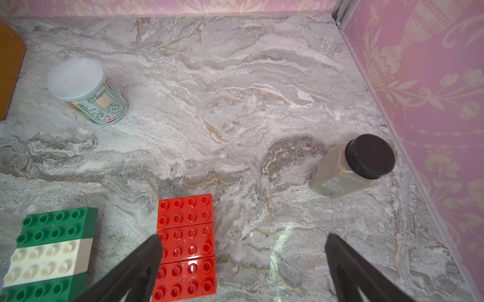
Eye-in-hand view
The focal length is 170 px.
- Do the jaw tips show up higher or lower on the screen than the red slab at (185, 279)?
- In the picture, the jaw tips appear higher than the red slab at (185, 279).
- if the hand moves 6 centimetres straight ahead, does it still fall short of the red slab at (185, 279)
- no
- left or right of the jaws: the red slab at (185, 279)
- In the photo, the red slab at (185, 279) is found to the left of the gripper.
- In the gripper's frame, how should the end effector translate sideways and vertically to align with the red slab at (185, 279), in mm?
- The alignment correction needed for the red slab at (185, 279) in gripper coordinates is 60 millimetres left and 106 millimetres down.
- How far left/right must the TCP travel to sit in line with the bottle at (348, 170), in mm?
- The horizontal offset in the image from the tool tip to the bottle at (348, 170) is 110 millimetres right.
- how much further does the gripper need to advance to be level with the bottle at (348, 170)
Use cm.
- Measured along the approach axis, the fingertips are short of the bottle at (348, 170) by 8.7 centimetres.
